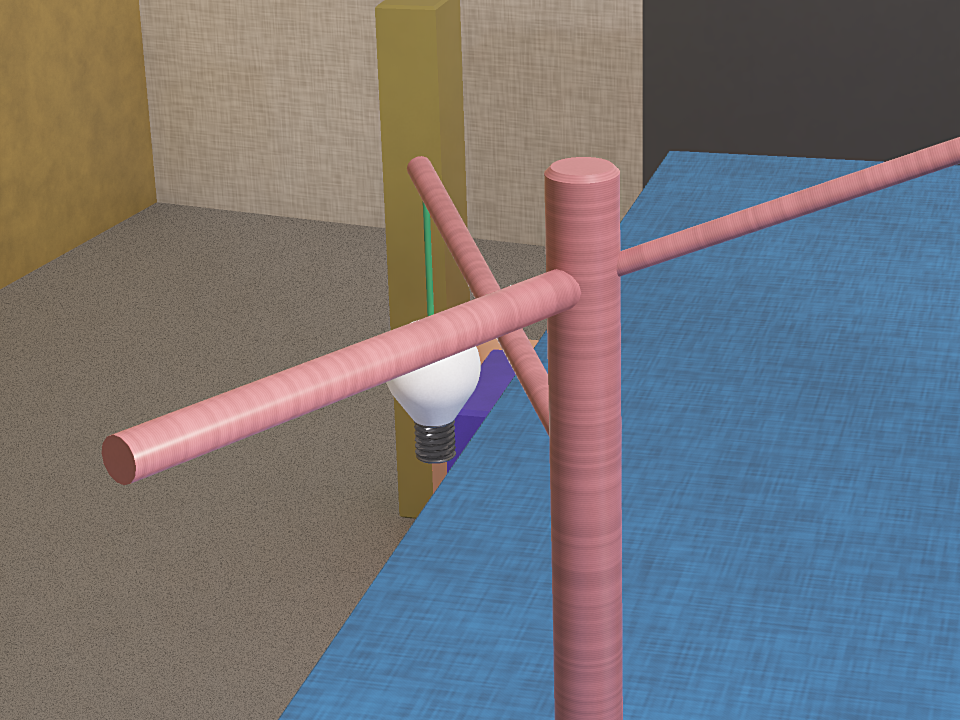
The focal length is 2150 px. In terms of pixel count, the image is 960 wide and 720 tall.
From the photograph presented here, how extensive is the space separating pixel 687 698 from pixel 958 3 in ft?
6.075

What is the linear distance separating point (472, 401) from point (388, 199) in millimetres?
1061

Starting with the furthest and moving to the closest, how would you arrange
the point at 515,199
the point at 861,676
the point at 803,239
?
the point at 515,199 → the point at 803,239 → the point at 861,676

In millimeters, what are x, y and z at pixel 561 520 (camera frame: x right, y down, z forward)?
(27, 53, 704)

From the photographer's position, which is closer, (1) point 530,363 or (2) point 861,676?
(1) point 530,363

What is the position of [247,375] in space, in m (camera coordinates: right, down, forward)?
(-0.386, 0.026, 3.568)

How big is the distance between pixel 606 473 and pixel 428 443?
0.608 ft

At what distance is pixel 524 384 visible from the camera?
0.739 metres

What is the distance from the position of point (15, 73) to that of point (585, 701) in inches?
134.22

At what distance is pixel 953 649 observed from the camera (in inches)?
44.42

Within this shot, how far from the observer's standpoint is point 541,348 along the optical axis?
1539 millimetres

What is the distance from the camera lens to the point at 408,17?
109.11 inches

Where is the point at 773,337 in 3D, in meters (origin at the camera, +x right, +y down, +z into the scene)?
(0.211, -0.016, 1.546)

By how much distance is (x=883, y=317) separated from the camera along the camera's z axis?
1.576 m

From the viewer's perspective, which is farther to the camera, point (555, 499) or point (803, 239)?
point (803, 239)

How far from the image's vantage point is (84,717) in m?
2.581

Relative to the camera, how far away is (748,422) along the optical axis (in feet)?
4.618

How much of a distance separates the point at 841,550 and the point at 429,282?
471 millimetres

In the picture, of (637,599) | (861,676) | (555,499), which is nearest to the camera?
(555,499)

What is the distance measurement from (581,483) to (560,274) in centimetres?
7.2

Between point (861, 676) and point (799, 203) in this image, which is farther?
point (861, 676)

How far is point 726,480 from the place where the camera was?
52.24 inches

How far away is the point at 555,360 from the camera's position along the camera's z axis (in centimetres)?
68.4
